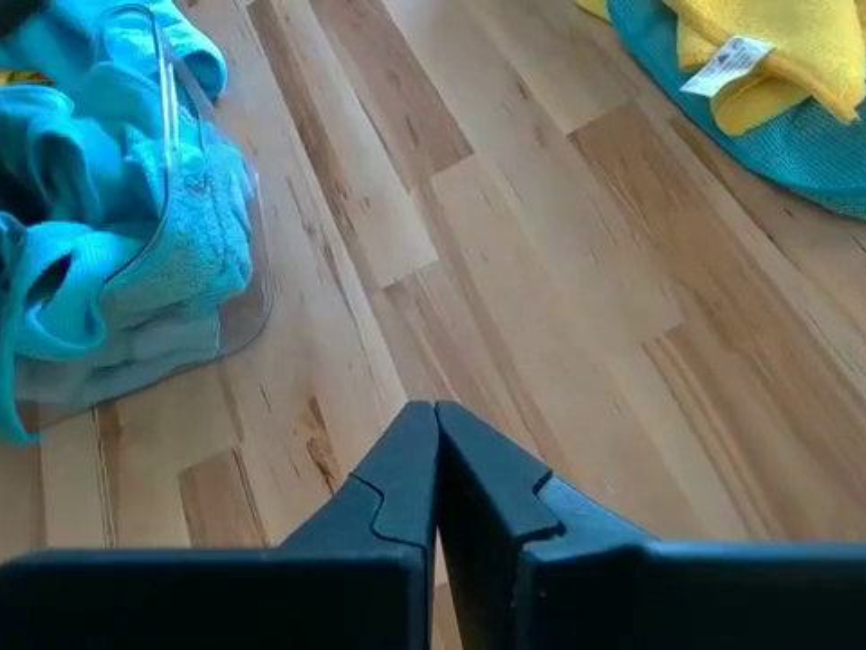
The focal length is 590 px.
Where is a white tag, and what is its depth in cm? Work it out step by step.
Location: (744, 51)
Endpoints: (700, 95), (754, 40)
Size in the image = √((754 − 700)² + (95 − 40)²) = 77 px
True size ≈ 3.2 cm
Depth = focal length × true size / size in the image = 590 × 3.2 / 77 = 24.5 cm
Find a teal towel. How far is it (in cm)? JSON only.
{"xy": [123, 273], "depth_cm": 25.6}
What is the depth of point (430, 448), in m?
0.08
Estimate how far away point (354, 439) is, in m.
0.29
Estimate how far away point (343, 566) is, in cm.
3.5
